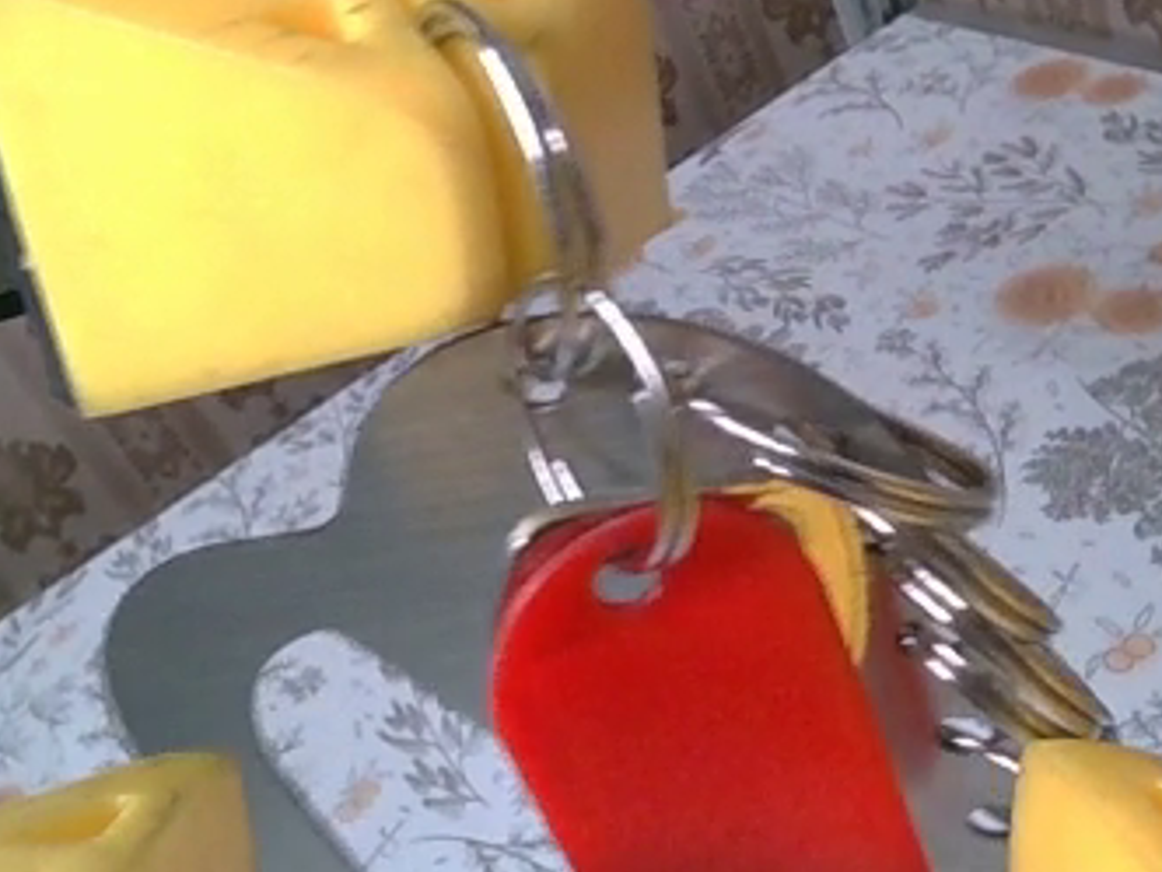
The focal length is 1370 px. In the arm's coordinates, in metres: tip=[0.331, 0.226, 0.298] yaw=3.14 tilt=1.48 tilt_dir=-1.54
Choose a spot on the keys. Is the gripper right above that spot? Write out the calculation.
Keys: pixel (988, 660)
Going straight down, the gripper lands at: (633, 810)
Error right in the picture ≈ 0.026 m
Error up in the picture ≈ 0.003 m
Picture right, in the arm's axes = (cos(yaw), sin(yaw)) = (cos(3.14), sin(3.14)) = (-1.000, 0.002)
Picture up, in the arm's axes = (-sin(yaw), cos(yaw)) = (-0.002, -1.000)
Move = error right × picture right + error up × picture up = 0.026 × (-1.000, 0.002) + 0.003 × (-0.002, -1.000) = (-0.026, -0.003) m
Target = tip + move = (0.331, 0.226) + (-0.026, -0.003) = (0.305, 0.223) m
Length of the move = √((-0.026)² + (-0.003)²) = 0.026 m
Lined up (within 0.02 m)? 0.026 ≥ 0.02, so no
